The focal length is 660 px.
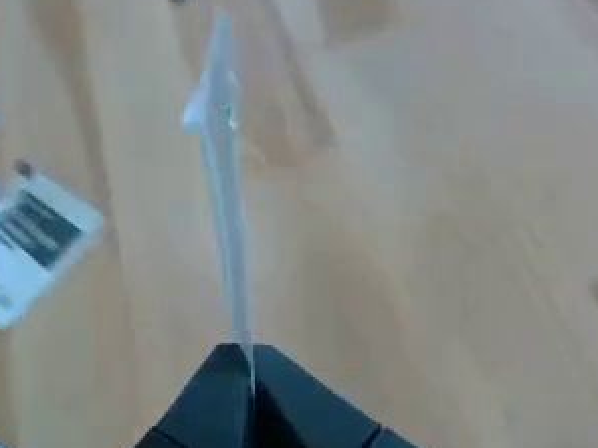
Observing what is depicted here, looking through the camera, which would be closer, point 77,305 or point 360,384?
point 360,384

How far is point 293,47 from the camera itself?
273 millimetres

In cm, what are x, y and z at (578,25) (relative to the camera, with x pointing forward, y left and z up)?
(24.7, -9.4, 6.8)

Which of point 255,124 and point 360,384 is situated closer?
point 360,384

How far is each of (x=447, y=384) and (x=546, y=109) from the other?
10.0 centimetres

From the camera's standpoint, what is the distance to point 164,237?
23.2 cm

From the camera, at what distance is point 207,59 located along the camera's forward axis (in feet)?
0.920

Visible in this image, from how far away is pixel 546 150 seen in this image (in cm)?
22.1

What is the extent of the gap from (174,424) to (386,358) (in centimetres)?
12.5

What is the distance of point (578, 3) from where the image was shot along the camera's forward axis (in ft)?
0.830

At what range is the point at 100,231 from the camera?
240 millimetres

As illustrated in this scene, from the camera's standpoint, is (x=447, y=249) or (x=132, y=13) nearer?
(x=447, y=249)

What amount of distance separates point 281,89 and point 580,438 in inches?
6.21

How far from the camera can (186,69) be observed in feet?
0.918

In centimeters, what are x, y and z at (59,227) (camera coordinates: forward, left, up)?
(24.3, 9.2, -0.1)

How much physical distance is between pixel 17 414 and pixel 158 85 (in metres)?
0.147

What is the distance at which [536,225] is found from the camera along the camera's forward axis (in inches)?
8.14
